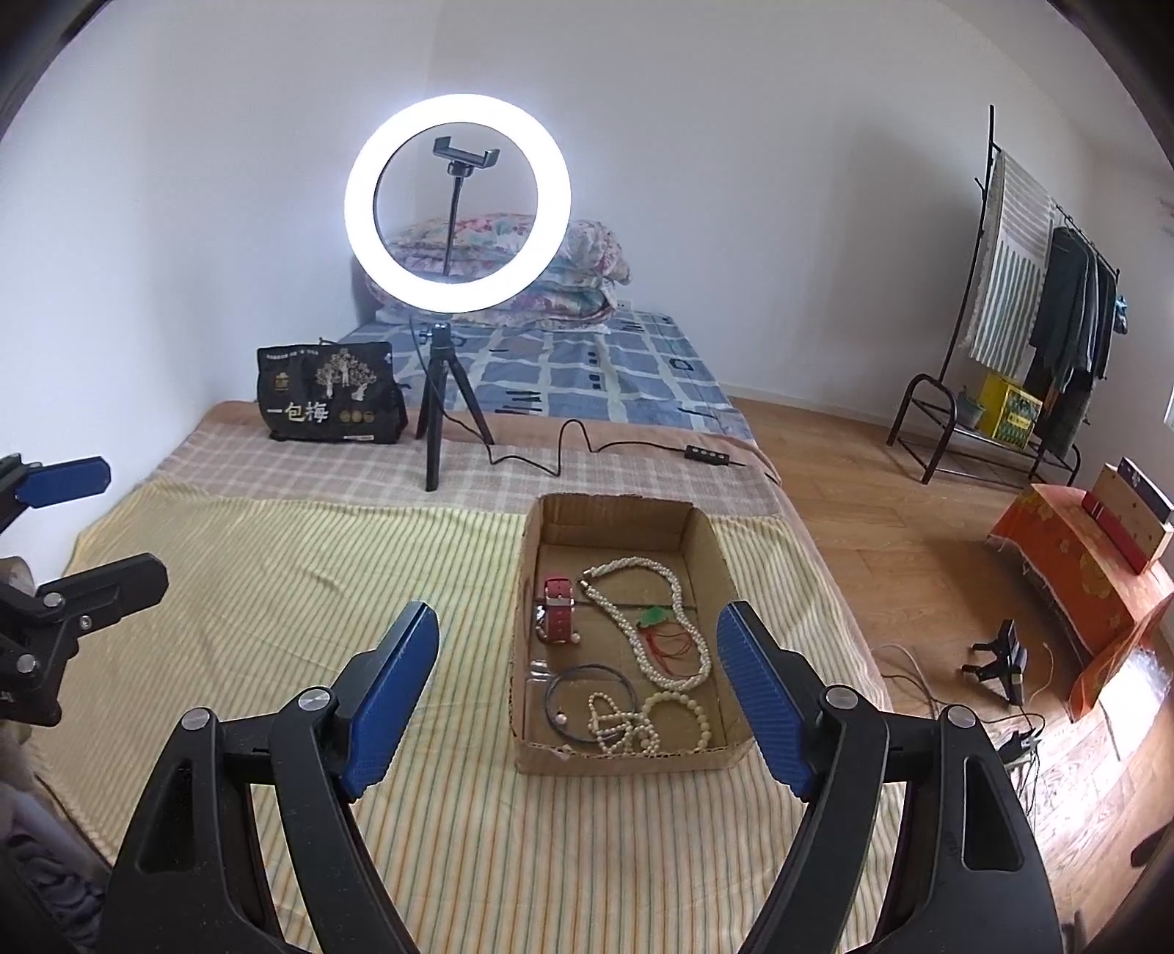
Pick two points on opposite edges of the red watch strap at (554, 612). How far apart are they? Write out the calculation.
Physical span ≈ 5.3 cm
Edges: (551, 576), (557, 644)
Apparent span = √((557 − 551)² + (644 − 576)²) = 68 px
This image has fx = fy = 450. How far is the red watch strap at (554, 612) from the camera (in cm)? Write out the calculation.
Distance = focal length × physical span ÷ apparent span = 450 × 5.3 ÷ 68 = 35.1 cm
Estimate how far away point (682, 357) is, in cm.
119.4
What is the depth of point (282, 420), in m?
0.574
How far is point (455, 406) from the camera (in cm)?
77.0
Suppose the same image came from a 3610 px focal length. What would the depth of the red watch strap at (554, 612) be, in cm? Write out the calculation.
Distance = focal length × physical span ÷ apparent span = 3610 × 5.3 ÷ 68 = 281.4 cm
